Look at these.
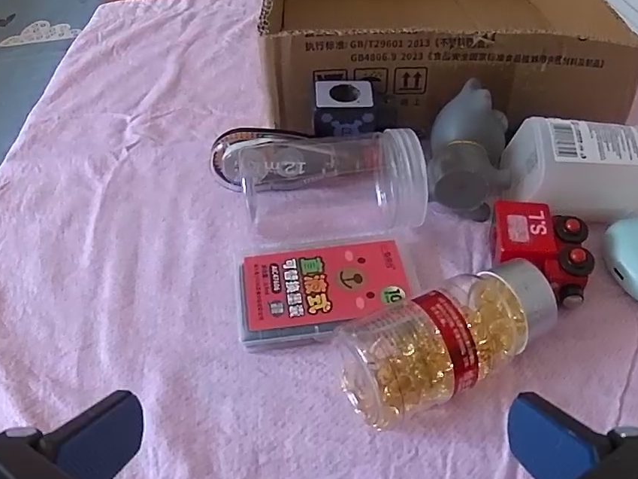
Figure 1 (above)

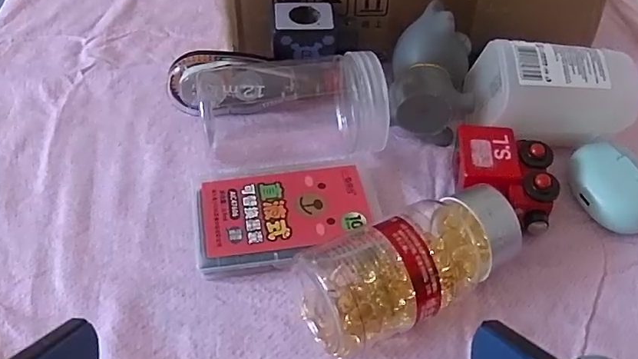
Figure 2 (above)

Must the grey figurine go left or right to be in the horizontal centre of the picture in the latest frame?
left

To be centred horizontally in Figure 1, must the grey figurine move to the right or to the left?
left

